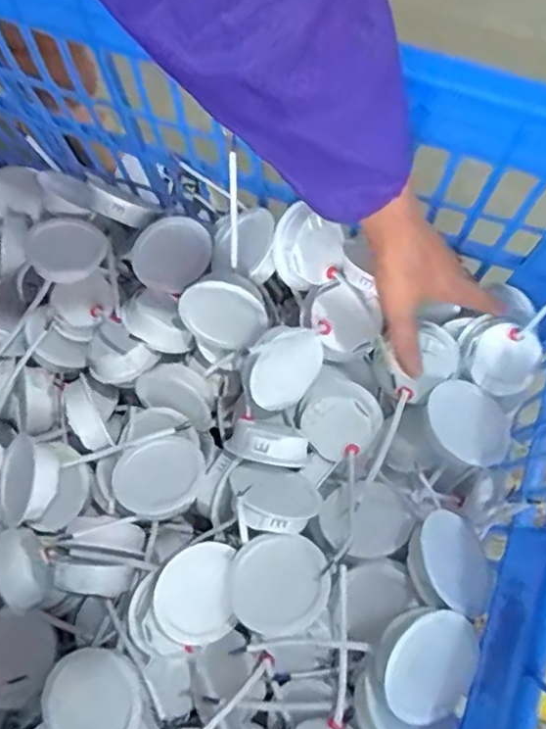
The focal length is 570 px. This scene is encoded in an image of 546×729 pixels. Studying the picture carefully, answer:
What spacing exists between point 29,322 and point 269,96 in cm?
36.4

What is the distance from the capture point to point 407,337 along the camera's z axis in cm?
40.8

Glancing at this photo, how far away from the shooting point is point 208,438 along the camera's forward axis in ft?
1.69

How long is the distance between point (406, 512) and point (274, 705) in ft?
0.54

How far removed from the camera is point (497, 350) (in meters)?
0.46

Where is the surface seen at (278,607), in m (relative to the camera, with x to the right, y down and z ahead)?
(0.004, 0.166, 0.394)

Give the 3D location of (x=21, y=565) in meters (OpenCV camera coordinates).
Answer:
(-0.190, 0.152, 0.441)

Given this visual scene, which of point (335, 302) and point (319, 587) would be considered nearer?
point (319, 587)

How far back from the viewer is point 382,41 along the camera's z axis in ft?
0.92

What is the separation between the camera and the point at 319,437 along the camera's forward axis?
1.577 feet

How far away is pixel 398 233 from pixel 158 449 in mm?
259

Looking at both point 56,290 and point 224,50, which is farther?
point 56,290

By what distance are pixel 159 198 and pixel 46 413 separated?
0.788ft

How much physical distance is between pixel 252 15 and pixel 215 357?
301 mm

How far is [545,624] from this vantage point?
13.02 inches

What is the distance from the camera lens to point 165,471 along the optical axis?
0.46 metres

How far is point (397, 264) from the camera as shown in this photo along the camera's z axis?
1.243ft

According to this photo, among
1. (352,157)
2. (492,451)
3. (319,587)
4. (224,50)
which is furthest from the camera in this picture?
(492,451)

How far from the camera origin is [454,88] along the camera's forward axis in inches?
12.87

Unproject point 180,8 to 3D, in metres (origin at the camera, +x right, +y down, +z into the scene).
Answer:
(-0.038, -0.147, 0.236)

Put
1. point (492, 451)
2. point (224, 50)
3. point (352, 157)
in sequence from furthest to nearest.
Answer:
1. point (492, 451)
2. point (352, 157)
3. point (224, 50)

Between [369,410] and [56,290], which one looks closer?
[369,410]

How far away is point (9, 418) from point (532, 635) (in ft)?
1.57
